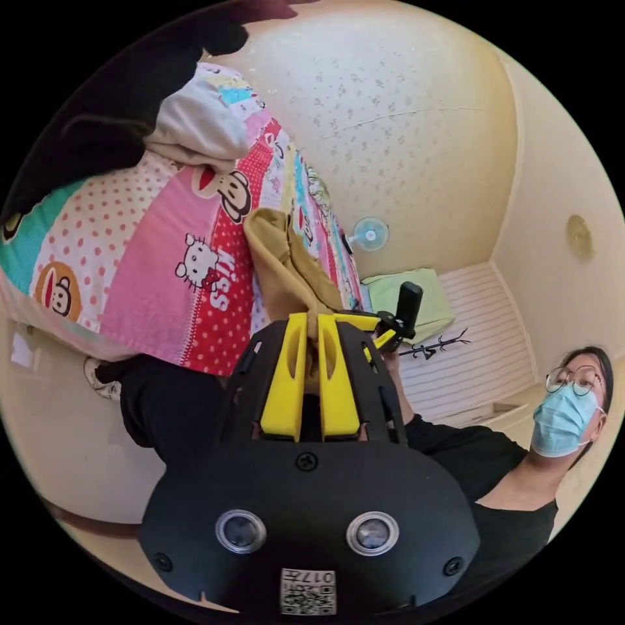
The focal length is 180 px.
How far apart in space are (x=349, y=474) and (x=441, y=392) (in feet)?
9.589

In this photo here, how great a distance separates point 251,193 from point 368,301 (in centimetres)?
236.4

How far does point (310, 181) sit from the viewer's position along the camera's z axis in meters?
1.173

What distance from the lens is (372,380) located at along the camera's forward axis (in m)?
0.078

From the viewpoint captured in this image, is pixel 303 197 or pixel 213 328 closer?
pixel 213 328

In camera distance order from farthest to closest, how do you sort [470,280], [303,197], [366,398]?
1. [470,280]
2. [303,197]
3. [366,398]

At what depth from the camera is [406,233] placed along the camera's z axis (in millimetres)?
1956

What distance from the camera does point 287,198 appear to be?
25.95 inches

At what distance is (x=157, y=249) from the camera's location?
0.172m

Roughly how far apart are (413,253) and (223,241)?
2.635 metres

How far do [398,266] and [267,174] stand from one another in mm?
2448

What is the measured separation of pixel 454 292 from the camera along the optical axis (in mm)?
2454

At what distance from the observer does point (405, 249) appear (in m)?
2.195

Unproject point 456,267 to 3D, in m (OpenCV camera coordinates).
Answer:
(2.381, -0.858, 2.479)

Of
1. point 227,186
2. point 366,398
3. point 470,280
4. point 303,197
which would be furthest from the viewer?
point 470,280

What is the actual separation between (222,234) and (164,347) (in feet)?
0.719

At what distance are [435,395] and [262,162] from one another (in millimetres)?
3013

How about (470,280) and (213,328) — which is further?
(470,280)

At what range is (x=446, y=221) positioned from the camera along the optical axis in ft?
5.687

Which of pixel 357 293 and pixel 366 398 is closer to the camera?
pixel 366 398

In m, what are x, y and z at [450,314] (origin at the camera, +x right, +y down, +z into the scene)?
(1.914, -0.060, 2.179)

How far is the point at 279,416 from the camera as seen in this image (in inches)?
2.52

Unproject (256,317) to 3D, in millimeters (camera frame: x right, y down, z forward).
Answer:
(-106, -2, 327)
